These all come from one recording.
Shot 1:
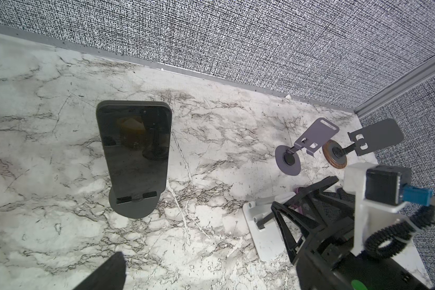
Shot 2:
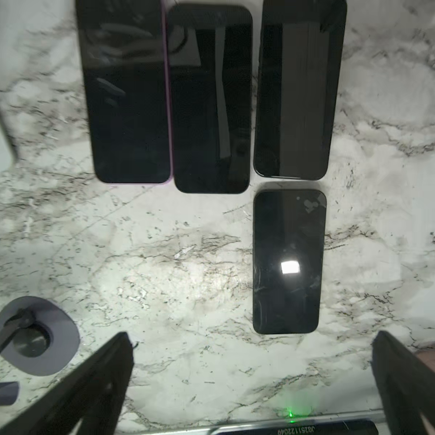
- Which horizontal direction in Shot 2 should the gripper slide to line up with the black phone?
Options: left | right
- right
